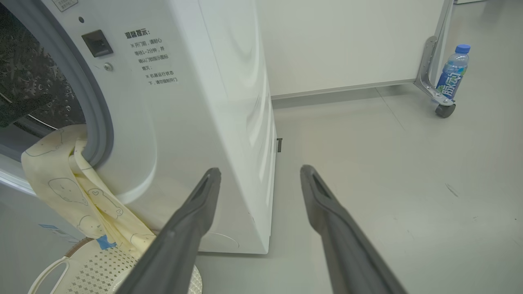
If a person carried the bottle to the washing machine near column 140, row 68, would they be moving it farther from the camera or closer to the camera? Closer.
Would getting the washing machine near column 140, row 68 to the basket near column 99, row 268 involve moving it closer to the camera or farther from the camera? Farther.
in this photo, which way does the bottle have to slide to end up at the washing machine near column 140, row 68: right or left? Left.
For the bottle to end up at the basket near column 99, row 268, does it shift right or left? Left.
